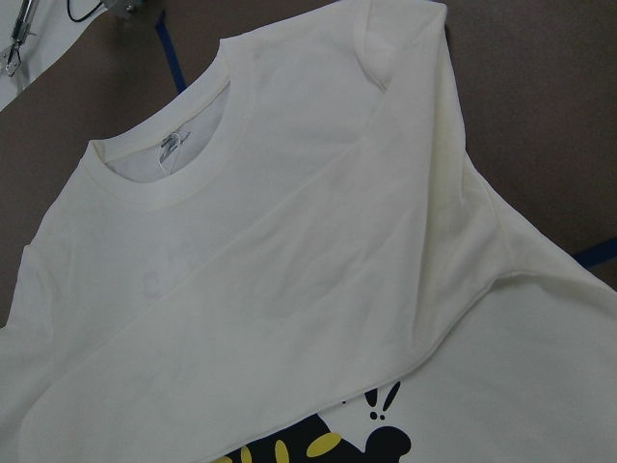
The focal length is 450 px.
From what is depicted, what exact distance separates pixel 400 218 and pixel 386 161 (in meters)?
0.042

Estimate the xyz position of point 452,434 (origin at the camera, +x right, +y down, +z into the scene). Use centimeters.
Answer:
(8.6, 12.3, 26.8)

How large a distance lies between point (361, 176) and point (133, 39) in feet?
0.927

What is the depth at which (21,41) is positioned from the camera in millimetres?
674

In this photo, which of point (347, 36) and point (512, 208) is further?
point (347, 36)

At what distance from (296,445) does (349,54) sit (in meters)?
0.285

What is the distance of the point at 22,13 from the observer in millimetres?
671

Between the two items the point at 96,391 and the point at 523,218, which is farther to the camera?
the point at 96,391

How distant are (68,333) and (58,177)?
0.528ft

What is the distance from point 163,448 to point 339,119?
294mm

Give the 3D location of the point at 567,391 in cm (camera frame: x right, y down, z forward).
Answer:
(14.2, 8.9, 24.6)

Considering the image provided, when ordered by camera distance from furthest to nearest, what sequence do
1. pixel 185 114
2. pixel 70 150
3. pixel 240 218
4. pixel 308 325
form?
pixel 70 150
pixel 185 114
pixel 240 218
pixel 308 325

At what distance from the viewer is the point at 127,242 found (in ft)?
1.334

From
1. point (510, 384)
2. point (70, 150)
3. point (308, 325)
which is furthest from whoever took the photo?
point (70, 150)

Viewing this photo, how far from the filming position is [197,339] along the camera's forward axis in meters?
0.359

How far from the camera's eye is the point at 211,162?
1.238 feet

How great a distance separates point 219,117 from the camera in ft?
1.247

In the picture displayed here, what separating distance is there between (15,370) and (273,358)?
11.90 inches

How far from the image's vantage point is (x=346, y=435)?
29.6 centimetres

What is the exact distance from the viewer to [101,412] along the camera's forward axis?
392 mm

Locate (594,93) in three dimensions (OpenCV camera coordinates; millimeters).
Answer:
(168, -81, 262)

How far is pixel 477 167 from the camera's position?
0.286m
